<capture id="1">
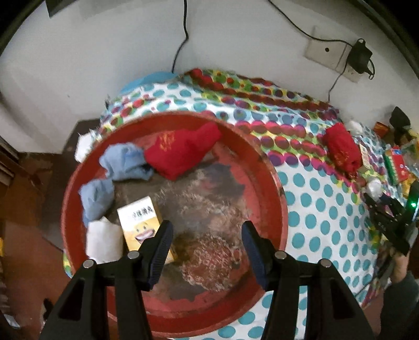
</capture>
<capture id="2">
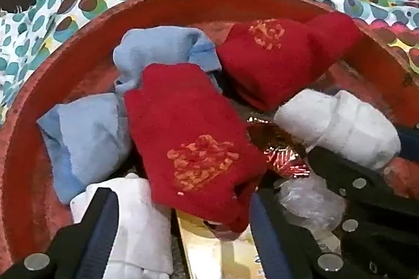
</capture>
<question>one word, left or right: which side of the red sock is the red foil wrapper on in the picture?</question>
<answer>right</answer>
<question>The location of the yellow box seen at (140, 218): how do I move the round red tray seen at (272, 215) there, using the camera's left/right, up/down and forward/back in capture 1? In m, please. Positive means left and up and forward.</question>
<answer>+0.170, -0.001, -0.016</answer>
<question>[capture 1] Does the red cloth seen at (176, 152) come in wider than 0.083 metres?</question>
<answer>No</answer>
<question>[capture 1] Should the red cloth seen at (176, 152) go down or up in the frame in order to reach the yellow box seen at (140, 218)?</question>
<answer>down</answer>
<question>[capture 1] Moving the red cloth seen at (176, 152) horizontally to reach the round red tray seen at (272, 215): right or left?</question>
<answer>right</answer>
